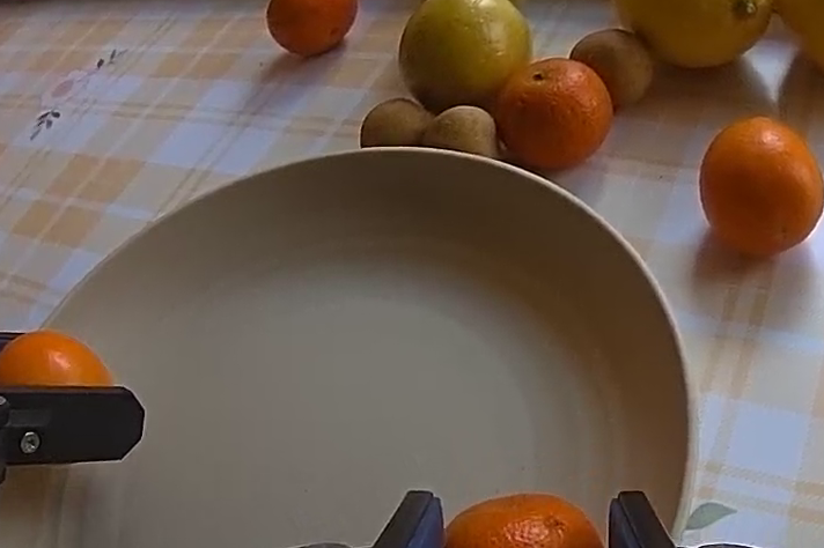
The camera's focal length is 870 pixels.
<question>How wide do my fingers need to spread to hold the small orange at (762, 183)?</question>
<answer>0.035m</answer>
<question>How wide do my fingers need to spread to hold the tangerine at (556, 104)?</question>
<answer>0.037m</answer>
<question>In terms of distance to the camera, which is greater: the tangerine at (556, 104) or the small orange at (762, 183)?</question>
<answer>the tangerine</answer>
